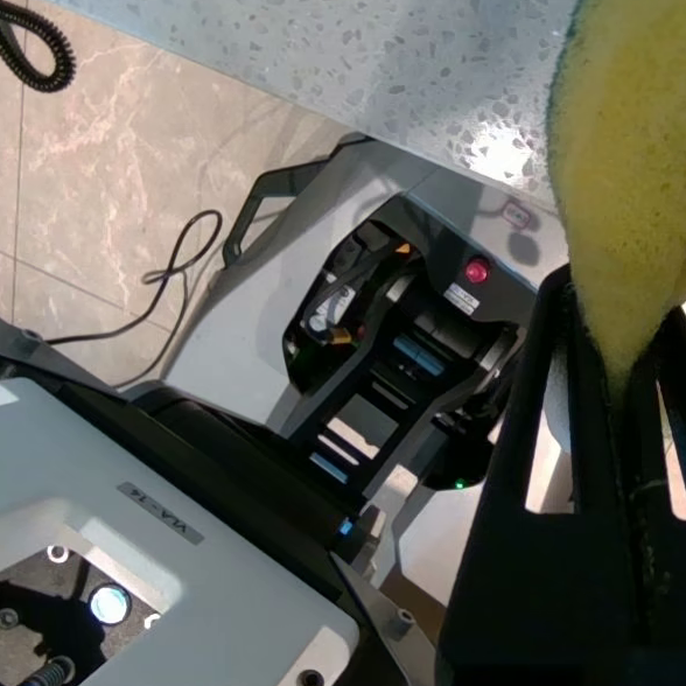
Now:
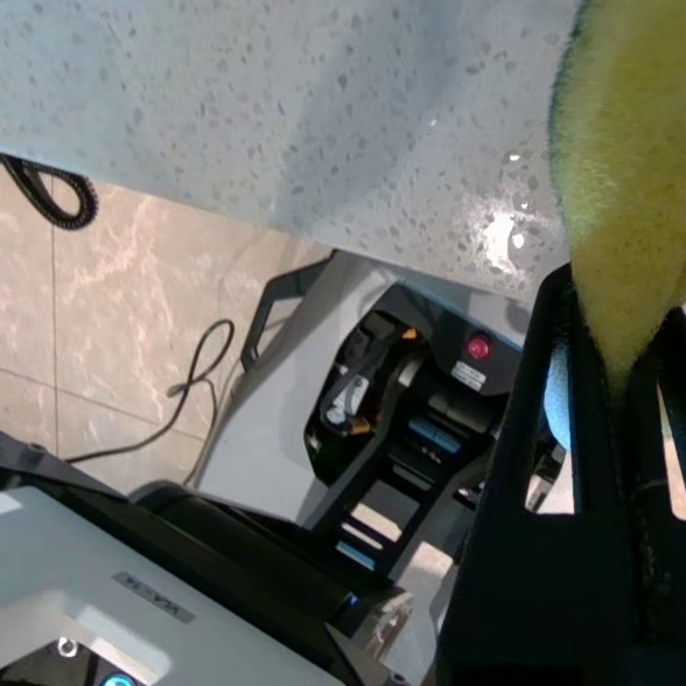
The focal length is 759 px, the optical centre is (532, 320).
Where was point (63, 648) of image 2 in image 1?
[53, 553]
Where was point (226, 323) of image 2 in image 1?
[214, 215]
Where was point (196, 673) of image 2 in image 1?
[207, 600]
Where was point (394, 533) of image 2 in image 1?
[371, 450]
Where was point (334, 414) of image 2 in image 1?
[315, 322]
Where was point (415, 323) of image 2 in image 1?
[412, 239]
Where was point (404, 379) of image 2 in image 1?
[392, 294]
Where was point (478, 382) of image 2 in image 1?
[471, 306]
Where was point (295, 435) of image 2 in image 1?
[273, 339]
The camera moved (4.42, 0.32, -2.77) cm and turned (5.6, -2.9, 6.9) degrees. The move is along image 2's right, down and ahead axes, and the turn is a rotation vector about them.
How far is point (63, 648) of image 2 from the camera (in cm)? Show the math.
Same point in image 1: (53, 553)
Lens distortion: small
Without the rotation = (53, 553) rotated by (-5.6, 2.9, -6.9) degrees = (124, 684)
Parallax in x = 124 - 63 = 61 px
Pixels from centre = 124 - 532 = -408 px
Depth = (focal length * move right - pixels from centre * move ahead) / parallax = (759 * 4.42 - (-408) * (-2.77)) / 61 = (3354.78 - 1130.16) / 61 = 2224.62 / 61 = 36.5 cm
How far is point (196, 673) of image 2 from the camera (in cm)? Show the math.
Same point in image 1: (207, 600)
Lens distortion: small
Without the rotation = (207, 600) rotated by (-5.6, 2.9, -6.9) degrees = (279, 717)
Parallax in x = 279 - 196 = 83 px
Pixels from centre = 279 - 532 = -253 px
Depth = (focal length * move right - pixels from centre * move ahead) / parallax = (759 * 4.42 - (-253) * (-2.77)) / 83 = (3354.78 - 700.81) / 83 = 2653.97 / 83 = 32.0 cm
